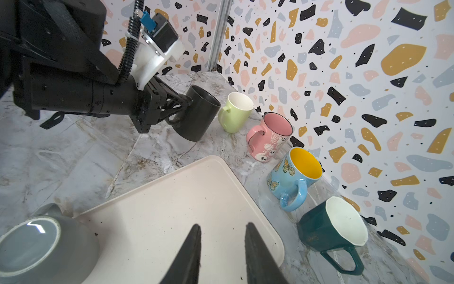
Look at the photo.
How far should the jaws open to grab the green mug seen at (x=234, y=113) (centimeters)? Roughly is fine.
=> Roughly 8 centimeters
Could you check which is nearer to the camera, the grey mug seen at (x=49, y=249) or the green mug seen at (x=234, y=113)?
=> The grey mug
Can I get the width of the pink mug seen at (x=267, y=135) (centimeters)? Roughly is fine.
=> Roughly 8 centimeters
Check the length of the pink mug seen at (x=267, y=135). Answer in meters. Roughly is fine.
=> Roughly 0.14 meters
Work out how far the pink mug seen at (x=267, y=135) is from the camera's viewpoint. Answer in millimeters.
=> Roughly 412 millimeters
